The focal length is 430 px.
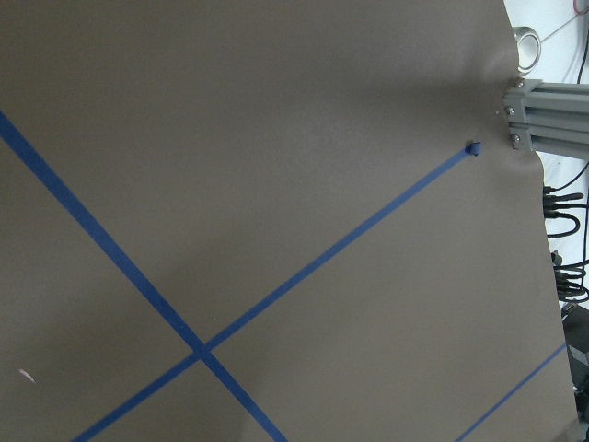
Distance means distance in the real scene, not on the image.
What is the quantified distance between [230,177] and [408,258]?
21.2 centimetres

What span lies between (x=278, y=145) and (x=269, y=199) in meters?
0.04

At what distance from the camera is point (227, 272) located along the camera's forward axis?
0.35 meters

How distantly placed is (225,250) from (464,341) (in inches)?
13.58

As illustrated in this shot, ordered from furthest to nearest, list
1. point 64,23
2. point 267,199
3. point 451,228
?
1. point 451,228
2. point 267,199
3. point 64,23

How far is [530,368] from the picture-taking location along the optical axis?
62.3 cm

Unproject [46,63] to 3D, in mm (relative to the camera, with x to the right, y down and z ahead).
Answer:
(-149, -96, 256)

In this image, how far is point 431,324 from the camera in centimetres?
49.1

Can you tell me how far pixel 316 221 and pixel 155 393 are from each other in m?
0.20

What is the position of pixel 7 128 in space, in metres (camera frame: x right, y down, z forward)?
(-0.174, -0.058, 0.258)

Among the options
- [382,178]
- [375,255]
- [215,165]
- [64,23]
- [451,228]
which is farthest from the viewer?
[451,228]

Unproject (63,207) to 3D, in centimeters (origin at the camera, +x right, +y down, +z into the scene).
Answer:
(-15.5, -1.1, 28.5)

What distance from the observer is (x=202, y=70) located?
0.972 feet

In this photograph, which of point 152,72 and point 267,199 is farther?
point 267,199

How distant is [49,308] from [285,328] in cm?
19.6

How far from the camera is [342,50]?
0.34 metres

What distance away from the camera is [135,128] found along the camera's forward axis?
289 mm

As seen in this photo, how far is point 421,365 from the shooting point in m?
0.51

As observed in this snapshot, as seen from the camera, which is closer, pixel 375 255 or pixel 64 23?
pixel 64 23

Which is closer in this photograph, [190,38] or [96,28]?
[96,28]

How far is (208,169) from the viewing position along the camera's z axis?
32.0cm

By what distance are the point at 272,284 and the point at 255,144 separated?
12.5 cm

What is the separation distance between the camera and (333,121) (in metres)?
0.35
